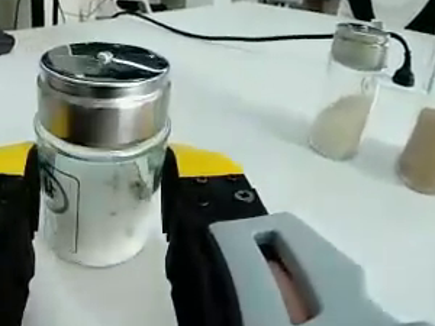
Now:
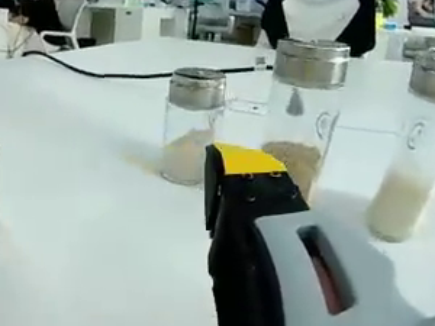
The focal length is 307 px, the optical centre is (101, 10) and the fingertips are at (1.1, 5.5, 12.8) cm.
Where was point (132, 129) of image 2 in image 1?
[260, 95]
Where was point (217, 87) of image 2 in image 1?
[384, 44]
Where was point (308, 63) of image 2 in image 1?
out of view
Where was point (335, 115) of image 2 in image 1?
out of view
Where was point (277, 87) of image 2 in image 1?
out of view
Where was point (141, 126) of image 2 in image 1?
[268, 92]
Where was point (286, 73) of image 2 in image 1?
out of view
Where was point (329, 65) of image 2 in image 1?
out of view
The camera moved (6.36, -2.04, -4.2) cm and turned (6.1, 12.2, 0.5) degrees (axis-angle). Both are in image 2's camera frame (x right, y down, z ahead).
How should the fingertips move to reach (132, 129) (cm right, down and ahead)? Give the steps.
Match in image 1: (260, 95)
Lens distortion: too large to triangulate
Estimated depth ≈ 31.8 cm
Right of the camera ≈ 3.4 cm
Down from the camera ≈ 13.1 cm
From the fingertips = (right, down, depth) - fingertips = (3.4, 13.1, 31.8) - (1.1, 5.5, 12.8) = (2.3, 7.6, 19.0) cm
If I closed now, would that point be between the fingertips? no
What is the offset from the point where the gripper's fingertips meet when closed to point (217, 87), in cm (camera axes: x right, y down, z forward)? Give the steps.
Match in image 1: (384, 44)
Lens distortion: too large to triangulate
Estimated depth ≈ 20.8 cm
Right of the camera ≈ 8.5 cm
Down from the camera ≈ 5.7 cm
From the fingertips = (right, down, depth) - fingertips = (8.5, 5.7, 20.8) - (1.1, 5.5, 12.8) = (7.4, 0.2, 8.0) cm
If I closed now, would that point be between the fingertips? no
